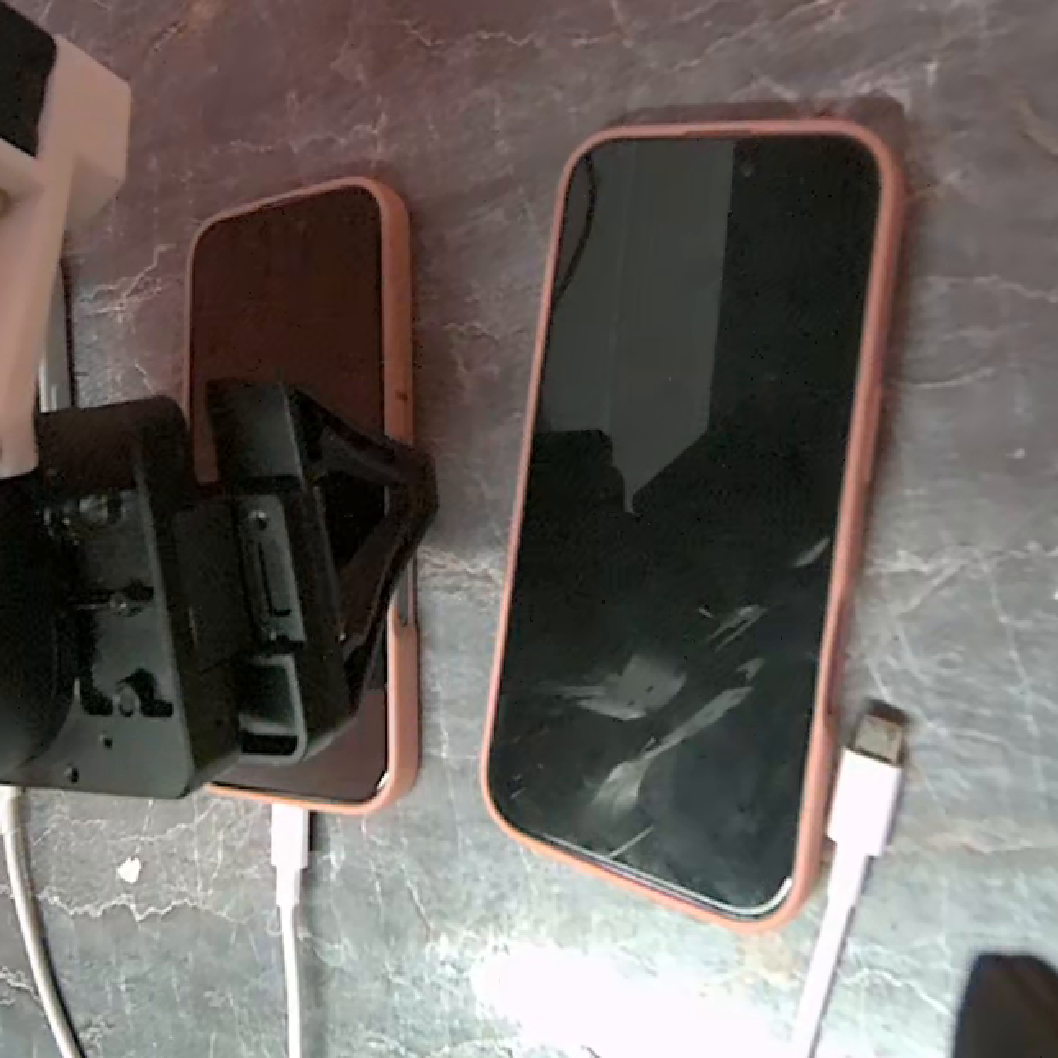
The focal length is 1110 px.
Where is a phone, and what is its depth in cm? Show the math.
Pixel: (701, 430)
Edge pixels: (520, 488), (862, 532)
Apparent span = √((862 − 520)² + (532 − 488)²) = 345 px
Real span ≈ 7.5 cm
Distance = focal length × real span / apparent span = 1110 × 7.5 / 345 = 24.1 cm
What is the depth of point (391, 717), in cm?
27.2
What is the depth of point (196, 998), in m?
0.304
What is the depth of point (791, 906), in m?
0.212
